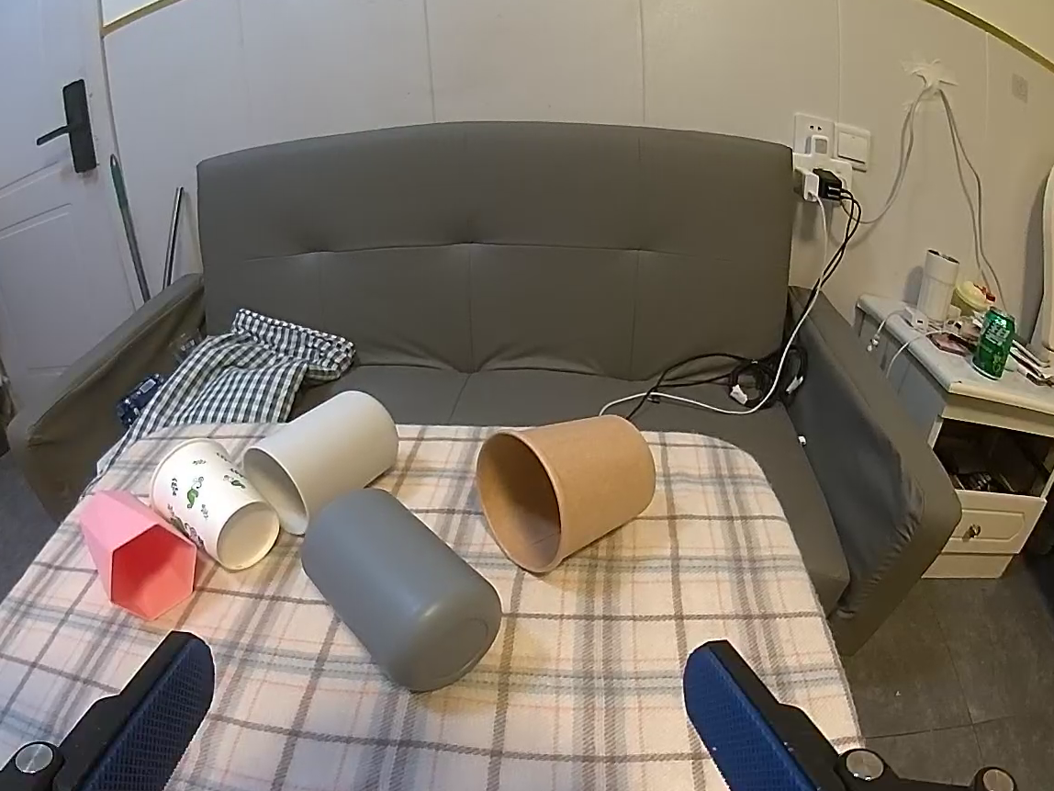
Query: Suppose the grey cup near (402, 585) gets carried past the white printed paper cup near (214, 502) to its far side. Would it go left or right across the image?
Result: Left
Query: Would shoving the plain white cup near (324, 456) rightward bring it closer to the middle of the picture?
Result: Yes
